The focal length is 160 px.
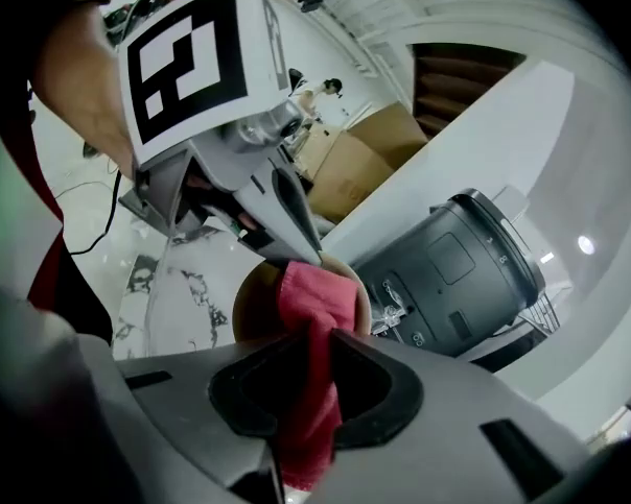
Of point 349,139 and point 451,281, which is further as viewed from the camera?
point 349,139

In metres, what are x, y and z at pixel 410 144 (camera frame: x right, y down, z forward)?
(0.449, -0.517, 0.595)

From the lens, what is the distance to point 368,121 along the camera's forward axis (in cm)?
51.4

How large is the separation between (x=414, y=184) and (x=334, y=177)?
38.7 cm

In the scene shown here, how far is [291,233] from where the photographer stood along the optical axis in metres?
0.103

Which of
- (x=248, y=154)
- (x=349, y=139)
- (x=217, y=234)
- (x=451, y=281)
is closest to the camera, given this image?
(x=248, y=154)

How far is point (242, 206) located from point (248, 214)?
0.016 metres

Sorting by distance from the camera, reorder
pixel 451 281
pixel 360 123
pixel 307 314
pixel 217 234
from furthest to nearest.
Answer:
pixel 360 123
pixel 451 281
pixel 217 234
pixel 307 314

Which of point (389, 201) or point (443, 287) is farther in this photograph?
point (389, 201)

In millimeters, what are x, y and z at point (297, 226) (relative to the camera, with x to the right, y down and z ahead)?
(-13, -18, 111)

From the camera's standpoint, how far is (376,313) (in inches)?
10.31

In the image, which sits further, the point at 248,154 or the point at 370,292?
the point at 370,292

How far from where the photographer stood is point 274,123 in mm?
76

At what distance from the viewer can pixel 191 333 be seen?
0.246m

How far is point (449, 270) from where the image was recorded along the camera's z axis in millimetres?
439

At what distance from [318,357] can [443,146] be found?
2.922 feet

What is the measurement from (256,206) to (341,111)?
3.639 metres

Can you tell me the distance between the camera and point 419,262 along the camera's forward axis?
0.517 meters

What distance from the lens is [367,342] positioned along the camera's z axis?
0.260ft

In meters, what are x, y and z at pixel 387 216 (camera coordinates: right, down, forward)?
(0.363, -0.182, 0.747)

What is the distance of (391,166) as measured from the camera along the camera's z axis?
2.580ft

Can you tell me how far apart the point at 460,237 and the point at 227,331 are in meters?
0.748

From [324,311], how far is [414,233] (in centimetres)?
61.7
